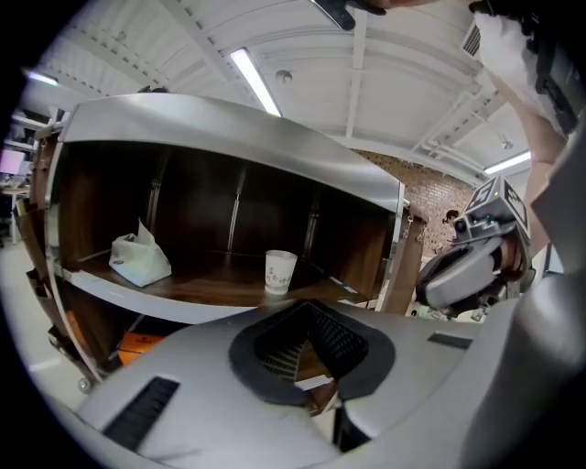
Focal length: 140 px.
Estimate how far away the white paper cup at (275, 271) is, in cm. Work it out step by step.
Actual span: about 5.9 cm
Edges: (264, 271), (292, 273)
Span in the image = sqrt((292 - 264)^2 + (273 - 271)^2) = 28 px
Depth = focal length * actual span / span in the image = 140 * 5.9 / 28 = 29.5 cm
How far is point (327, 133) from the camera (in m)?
2.173
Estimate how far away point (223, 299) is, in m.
0.220
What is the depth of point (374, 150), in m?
1.983
